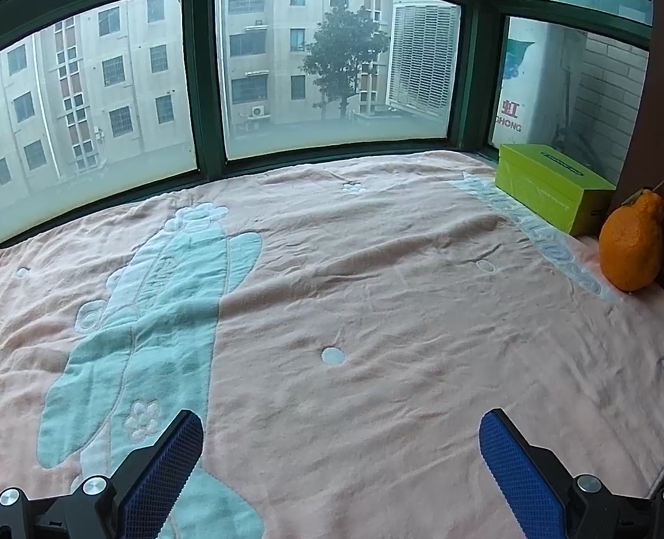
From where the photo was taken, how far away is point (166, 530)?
16.3 cm

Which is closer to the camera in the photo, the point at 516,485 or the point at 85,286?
the point at 516,485

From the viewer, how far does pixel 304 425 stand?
9.34 inches

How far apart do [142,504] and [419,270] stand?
1.204ft

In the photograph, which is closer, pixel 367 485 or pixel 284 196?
pixel 367 485

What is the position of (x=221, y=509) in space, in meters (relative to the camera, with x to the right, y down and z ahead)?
(-0.075, 0.155, 0.181)

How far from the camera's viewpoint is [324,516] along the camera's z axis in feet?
0.588

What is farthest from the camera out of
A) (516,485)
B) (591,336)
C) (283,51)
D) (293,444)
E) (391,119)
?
(391,119)

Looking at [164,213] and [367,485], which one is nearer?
[367,485]

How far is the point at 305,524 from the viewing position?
175 mm

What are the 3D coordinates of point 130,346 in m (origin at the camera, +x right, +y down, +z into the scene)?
(-0.199, 0.069, 0.297)

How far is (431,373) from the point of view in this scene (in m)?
0.275

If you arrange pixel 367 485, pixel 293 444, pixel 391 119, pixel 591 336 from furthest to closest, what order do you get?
pixel 391 119, pixel 591 336, pixel 293 444, pixel 367 485

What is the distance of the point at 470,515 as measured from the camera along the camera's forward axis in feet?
0.568

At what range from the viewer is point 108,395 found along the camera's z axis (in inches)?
9.87

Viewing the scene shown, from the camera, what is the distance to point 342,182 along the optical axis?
1.976 ft

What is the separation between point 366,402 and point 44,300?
0.436 metres

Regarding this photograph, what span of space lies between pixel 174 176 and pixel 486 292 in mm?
586

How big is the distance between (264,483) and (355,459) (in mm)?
65

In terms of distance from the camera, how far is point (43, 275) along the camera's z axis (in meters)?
0.403

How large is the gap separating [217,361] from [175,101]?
510 millimetres

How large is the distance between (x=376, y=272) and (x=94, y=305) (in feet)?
1.118

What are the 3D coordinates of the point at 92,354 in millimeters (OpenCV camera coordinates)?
(-245, 78, 286)
